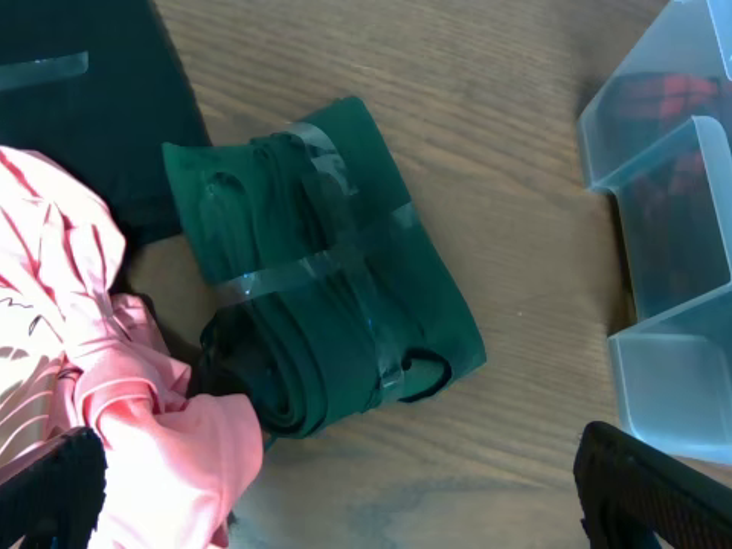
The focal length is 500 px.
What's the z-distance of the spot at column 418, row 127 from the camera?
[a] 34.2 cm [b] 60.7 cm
a
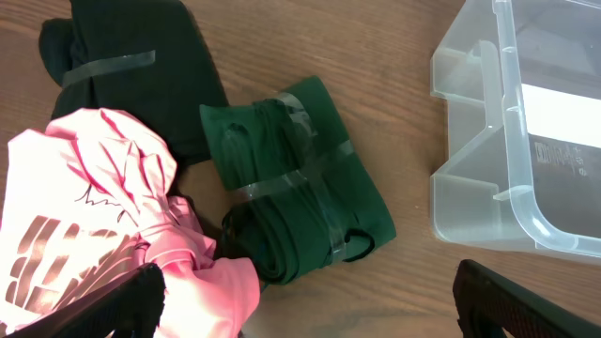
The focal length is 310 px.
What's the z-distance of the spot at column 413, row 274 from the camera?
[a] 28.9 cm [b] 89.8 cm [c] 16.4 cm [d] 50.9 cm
a
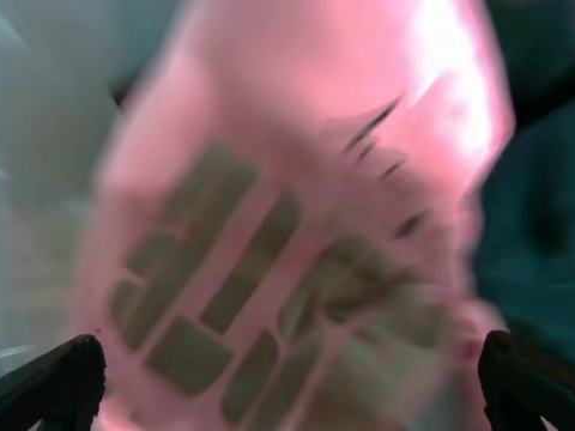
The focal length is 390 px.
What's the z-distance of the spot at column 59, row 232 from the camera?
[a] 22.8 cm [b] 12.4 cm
a
